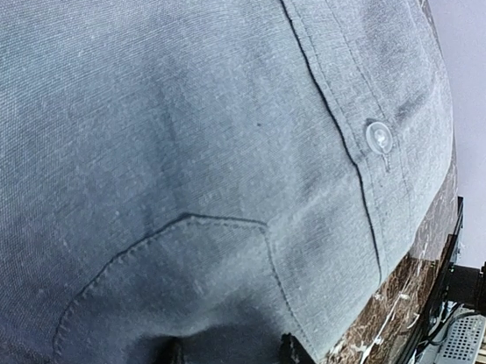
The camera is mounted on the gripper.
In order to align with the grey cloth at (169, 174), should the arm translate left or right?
Left.

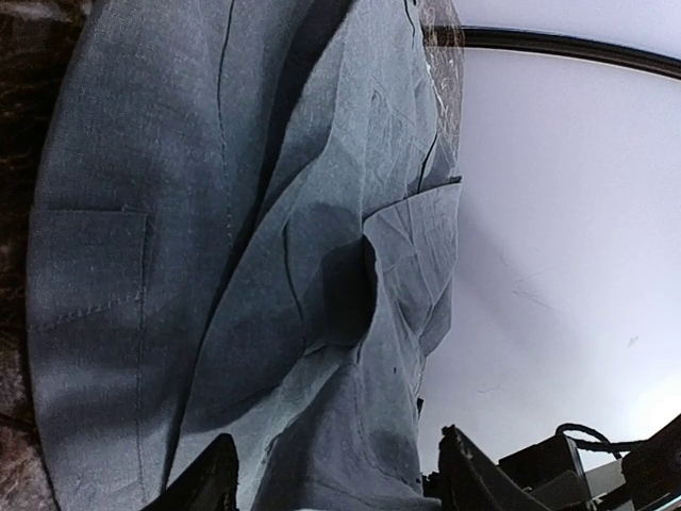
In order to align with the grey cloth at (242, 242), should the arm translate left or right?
Left.

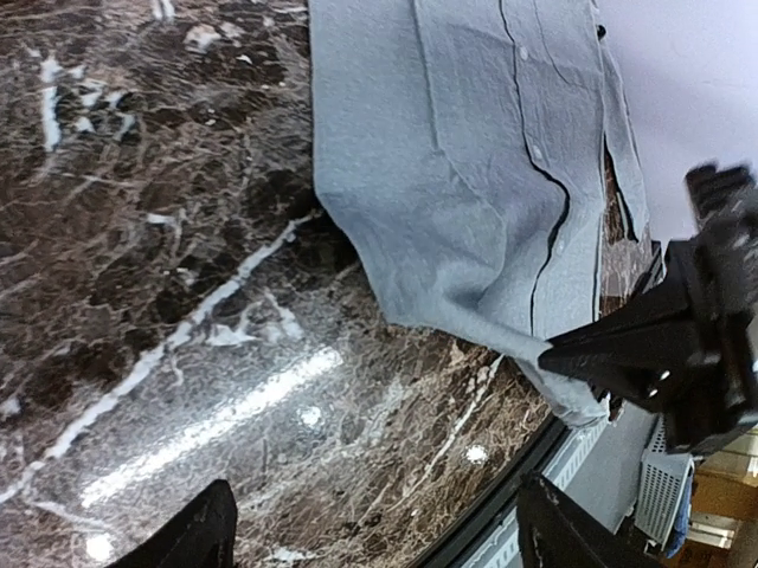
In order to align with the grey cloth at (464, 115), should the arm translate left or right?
Right.

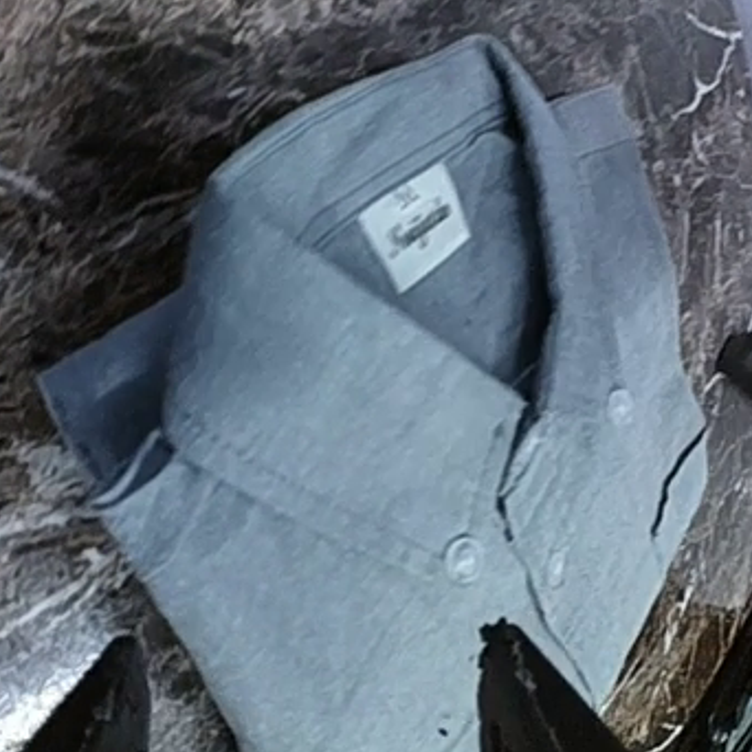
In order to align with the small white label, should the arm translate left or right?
Right.

